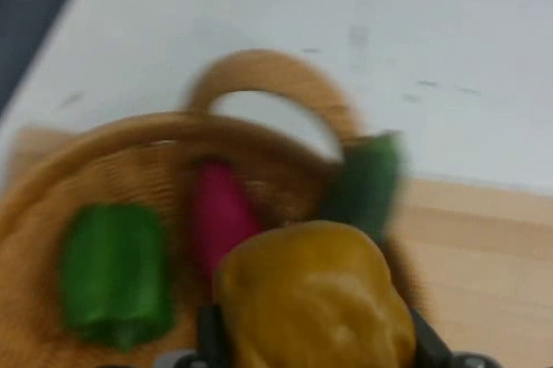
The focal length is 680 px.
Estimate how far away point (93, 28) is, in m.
0.518
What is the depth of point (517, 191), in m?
0.448
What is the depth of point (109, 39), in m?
0.514
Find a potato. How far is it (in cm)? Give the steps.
Location: (316, 322)
Opposite edges: (227, 332), (414, 332)
Span in the image = 414 - 227 = 187 px
True span ~ 4.4 cm
Depth = focal length * true span / span in the image = 680 * 4.4 / 187 = 16.0 cm
